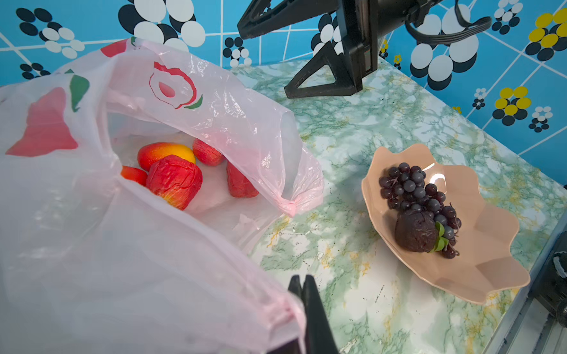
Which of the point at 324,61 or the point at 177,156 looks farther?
the point at 177,156

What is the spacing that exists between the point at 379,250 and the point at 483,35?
67.1 centimetres

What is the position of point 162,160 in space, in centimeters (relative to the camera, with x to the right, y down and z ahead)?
(-16.8, -2.4, 31.7)

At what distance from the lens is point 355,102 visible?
568mm

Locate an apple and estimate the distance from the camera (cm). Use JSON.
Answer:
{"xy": [174, 180], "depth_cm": 30.4}

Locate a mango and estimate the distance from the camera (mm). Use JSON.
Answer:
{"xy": [164, 152], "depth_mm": 332}

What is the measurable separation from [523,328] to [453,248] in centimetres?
13.5

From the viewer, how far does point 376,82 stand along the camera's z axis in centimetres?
64.9

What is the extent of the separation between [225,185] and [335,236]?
19.8cm

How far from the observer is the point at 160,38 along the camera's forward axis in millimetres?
501

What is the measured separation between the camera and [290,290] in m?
0.085

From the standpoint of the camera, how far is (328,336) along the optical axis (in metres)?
0.065

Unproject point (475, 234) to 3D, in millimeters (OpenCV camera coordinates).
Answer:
(321, 89, 340)

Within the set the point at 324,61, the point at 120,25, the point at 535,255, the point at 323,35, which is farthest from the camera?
the point at 323,35

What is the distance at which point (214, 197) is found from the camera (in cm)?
35.9

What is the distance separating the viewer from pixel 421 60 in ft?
2.313

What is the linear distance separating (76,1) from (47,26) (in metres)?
0.068

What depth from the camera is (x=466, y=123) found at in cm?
58.4
